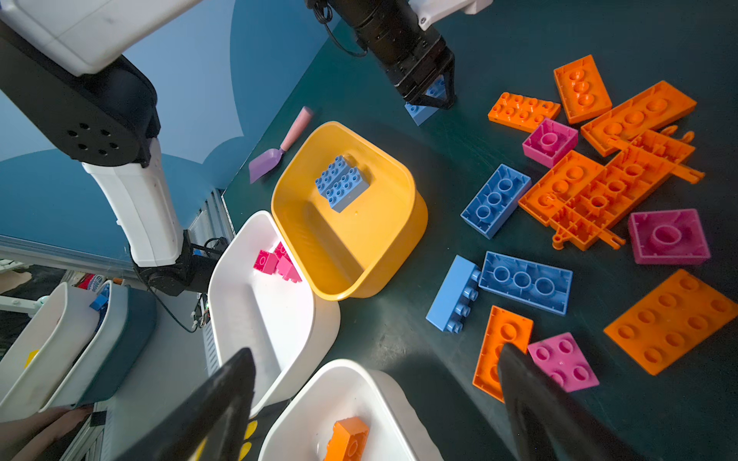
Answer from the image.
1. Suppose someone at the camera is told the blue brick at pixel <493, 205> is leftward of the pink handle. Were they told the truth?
no
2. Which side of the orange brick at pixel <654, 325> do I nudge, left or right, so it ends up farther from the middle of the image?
left
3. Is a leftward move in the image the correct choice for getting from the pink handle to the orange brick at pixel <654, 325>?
no
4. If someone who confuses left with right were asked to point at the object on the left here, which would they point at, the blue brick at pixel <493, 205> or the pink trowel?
the blue brick
